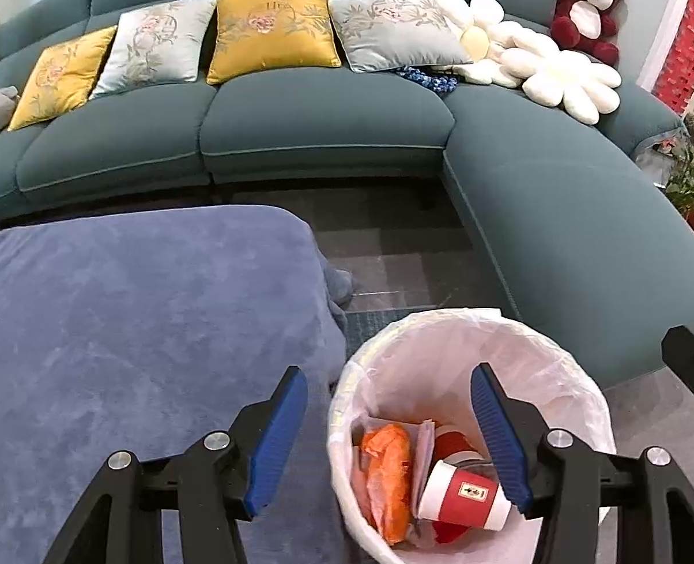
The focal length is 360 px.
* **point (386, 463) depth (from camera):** 0.323 m
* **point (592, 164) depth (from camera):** 0.768 m
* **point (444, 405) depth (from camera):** 0.417 m
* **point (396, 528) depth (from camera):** 0.302 m
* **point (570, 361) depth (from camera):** 0.278 m
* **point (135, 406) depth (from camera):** 0.312 m
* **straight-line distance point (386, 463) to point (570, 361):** 0.207 m
